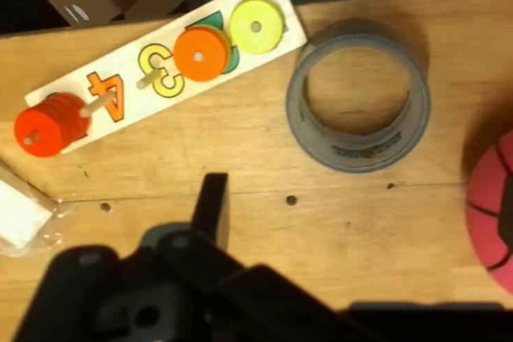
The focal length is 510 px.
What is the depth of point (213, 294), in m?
0.09
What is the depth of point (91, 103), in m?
0.35
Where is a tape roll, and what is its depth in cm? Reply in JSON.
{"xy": [350, 153], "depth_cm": 34.6}
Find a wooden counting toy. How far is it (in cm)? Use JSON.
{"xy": [239, 32], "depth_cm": 33.6}
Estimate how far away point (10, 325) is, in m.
0.50
